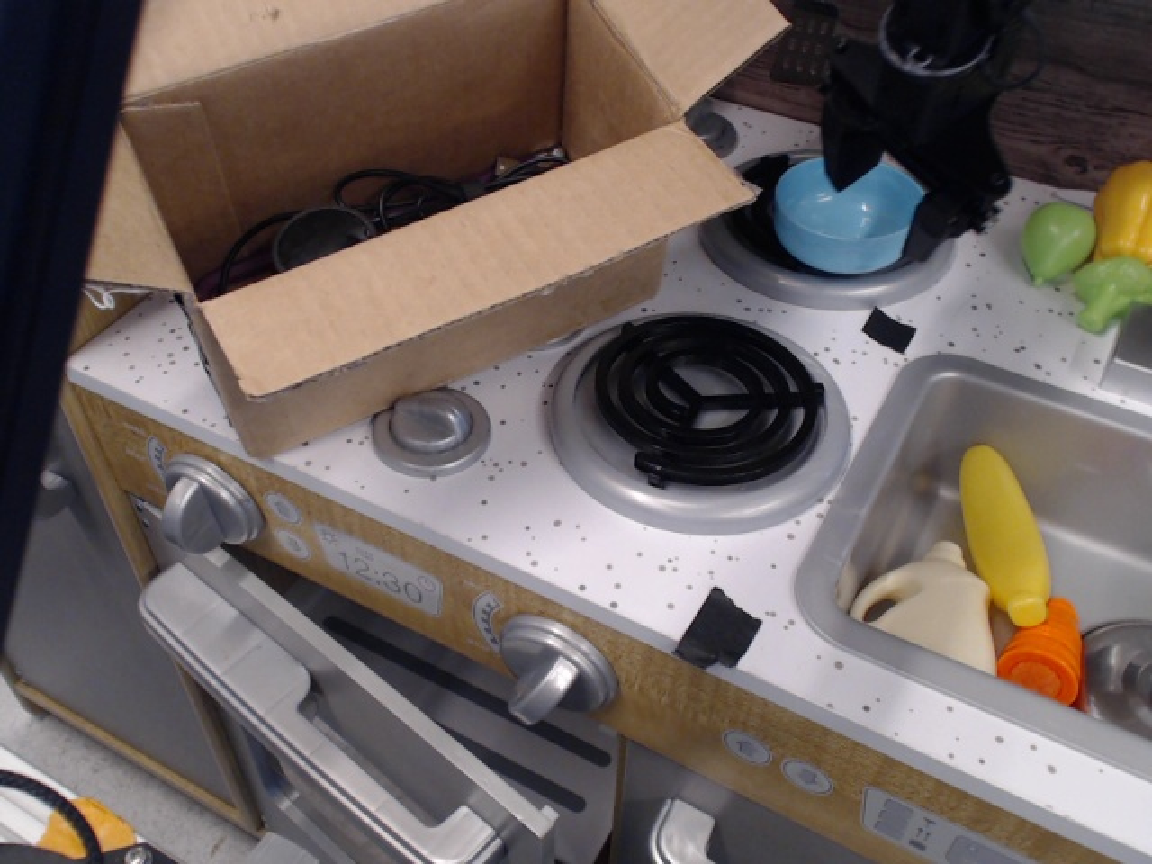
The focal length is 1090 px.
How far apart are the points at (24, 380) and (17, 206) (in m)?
0.027
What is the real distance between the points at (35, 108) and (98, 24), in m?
0.014
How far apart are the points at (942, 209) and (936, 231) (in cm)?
1.4
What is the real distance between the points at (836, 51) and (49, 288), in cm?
39.2
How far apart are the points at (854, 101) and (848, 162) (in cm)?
3.9
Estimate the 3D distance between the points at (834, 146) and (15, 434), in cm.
40.9
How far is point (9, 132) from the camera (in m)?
0.138
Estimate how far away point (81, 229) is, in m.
0.152
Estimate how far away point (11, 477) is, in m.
0.163
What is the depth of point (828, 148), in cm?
49.9
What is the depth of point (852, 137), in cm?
49.6
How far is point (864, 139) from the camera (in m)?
0.503
